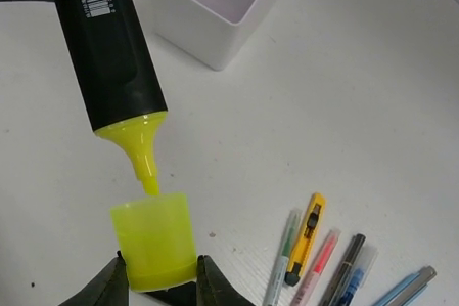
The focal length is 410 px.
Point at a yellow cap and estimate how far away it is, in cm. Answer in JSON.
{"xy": [151, 225], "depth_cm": 14.1}
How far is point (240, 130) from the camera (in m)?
0.425
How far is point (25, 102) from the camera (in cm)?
39.8
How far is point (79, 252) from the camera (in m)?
0.359
